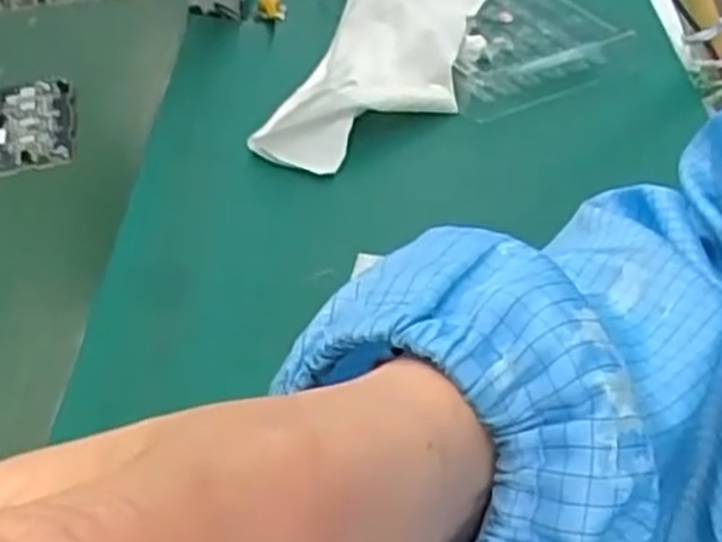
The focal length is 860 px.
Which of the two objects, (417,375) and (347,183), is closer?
(417,375)

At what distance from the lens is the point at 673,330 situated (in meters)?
0.237

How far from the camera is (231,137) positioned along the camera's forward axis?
0.536m

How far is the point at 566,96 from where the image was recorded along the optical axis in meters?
0.557

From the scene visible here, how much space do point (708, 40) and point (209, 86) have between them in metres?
0.324

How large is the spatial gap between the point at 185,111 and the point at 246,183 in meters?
0.075

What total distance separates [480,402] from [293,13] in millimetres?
561

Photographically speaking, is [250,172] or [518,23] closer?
[250,172]

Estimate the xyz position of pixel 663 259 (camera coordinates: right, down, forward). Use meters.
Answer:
(0.091, -0.003, 0.256)

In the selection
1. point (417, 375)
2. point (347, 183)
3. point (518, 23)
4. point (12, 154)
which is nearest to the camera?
point (417, 375)

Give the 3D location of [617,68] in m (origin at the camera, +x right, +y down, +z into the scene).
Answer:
(0.170, -0.134, 0.571)

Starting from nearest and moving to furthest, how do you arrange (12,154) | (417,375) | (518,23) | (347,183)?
(417,375), (347,183), (12,154), (518,23)

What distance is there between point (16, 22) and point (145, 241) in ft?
1.121

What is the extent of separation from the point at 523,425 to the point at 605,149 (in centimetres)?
42.1

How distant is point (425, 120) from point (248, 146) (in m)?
0.108

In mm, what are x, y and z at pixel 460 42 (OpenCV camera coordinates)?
(66, -149, 570)

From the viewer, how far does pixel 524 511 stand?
0.161 metres

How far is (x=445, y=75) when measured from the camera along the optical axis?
0.541 m

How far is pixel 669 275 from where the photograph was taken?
250mm

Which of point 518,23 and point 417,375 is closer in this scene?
point 417,375

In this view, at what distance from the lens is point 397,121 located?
52.5cm

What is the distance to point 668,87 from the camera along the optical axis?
1.874 ft

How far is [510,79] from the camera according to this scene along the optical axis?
553 millimetres
